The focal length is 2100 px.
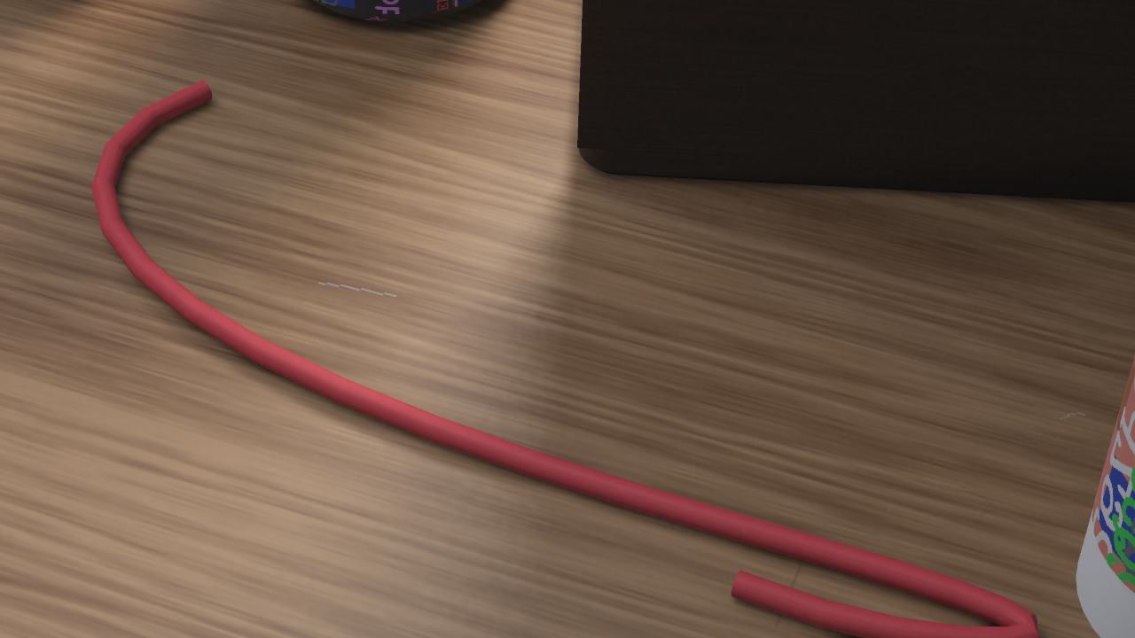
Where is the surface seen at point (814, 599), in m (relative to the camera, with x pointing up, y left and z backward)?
(-0.047, -0.041, -0.348)

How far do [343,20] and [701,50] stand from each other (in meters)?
0.106

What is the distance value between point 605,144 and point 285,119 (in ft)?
0.237

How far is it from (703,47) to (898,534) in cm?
10.8

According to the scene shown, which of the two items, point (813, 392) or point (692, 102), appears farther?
point (692, 102)

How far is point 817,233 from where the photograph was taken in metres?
0.430

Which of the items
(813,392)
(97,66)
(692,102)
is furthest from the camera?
(97,66)

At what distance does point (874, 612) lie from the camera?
346mm

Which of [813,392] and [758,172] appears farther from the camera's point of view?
[758,172]

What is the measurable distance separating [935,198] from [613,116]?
0.071 m

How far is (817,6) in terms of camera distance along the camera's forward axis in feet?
1.328

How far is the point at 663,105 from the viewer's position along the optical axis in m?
0.425

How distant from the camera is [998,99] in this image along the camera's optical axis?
0.419 metres

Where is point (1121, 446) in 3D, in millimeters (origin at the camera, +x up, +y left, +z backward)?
(-20, -88, -332)

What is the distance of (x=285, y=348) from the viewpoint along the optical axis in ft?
1.306

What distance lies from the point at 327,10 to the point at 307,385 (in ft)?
0.431

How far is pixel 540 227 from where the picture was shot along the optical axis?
1.406ft

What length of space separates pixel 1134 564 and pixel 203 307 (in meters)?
0.177

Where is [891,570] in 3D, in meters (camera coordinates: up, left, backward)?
(-0.042, -0.055, -0.354)

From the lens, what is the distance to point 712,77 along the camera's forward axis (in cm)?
41.9

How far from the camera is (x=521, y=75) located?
18.49 inches

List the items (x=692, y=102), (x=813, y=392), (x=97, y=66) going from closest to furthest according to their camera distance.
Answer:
(x=813, y=392), (x=692, y=102), (x=97, y=66)

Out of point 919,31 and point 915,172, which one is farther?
point 915,172
